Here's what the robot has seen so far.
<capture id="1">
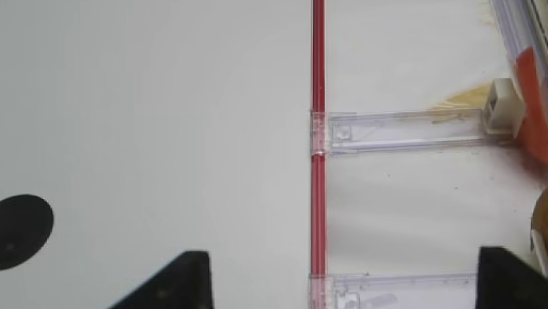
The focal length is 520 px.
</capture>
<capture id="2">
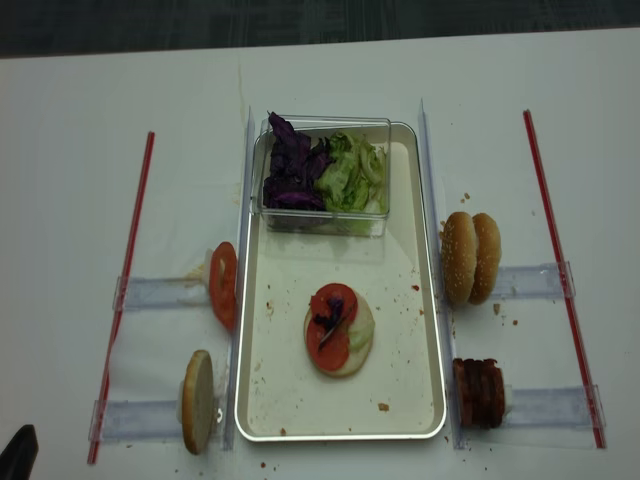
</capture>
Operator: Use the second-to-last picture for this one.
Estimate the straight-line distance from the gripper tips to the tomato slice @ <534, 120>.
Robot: 27.0 centimeters.
